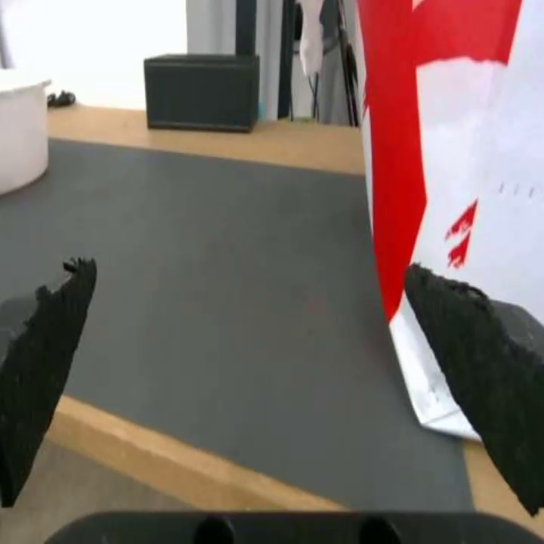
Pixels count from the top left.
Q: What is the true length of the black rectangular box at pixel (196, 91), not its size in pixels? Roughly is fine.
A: 8 inches
